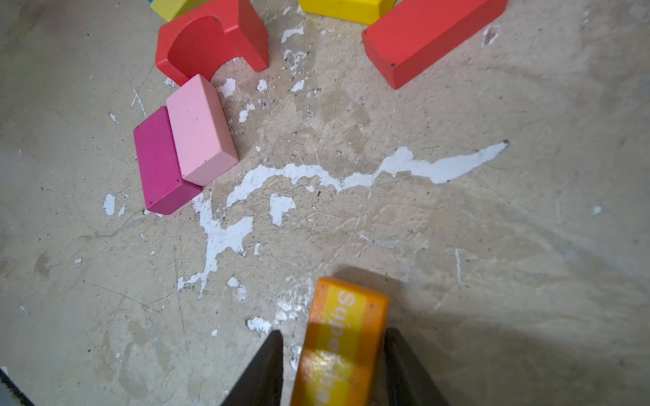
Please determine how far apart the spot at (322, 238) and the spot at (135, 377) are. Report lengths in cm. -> 13.0
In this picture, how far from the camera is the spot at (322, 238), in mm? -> 120
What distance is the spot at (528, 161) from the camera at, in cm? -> 9.7
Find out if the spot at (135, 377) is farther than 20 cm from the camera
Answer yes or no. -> No
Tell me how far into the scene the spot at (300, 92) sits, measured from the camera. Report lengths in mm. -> 146
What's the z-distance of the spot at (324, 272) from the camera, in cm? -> 11.5
